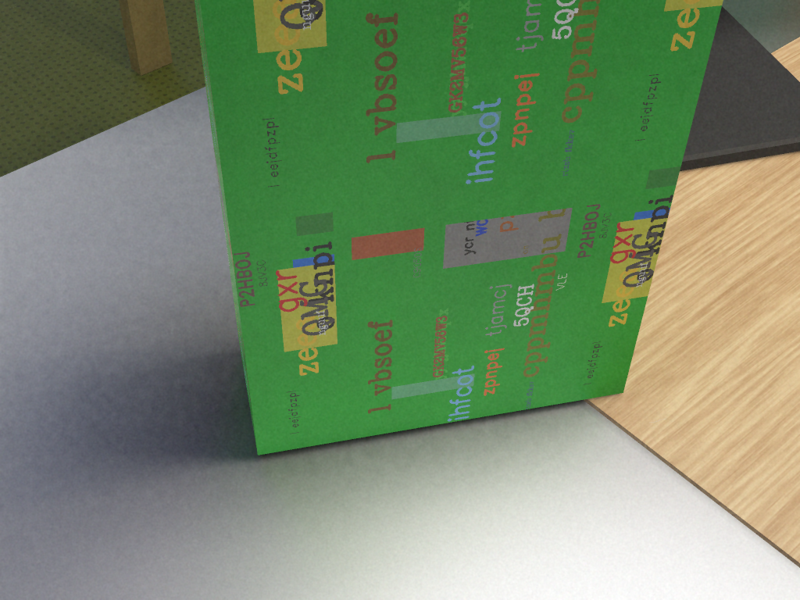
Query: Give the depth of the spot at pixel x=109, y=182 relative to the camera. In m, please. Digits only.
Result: 0.540
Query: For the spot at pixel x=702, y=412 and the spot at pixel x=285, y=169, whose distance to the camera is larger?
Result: spot at pixel x=702, y=412
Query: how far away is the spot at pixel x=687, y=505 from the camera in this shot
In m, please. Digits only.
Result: 0.400
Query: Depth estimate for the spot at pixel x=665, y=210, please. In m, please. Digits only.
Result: 0.368
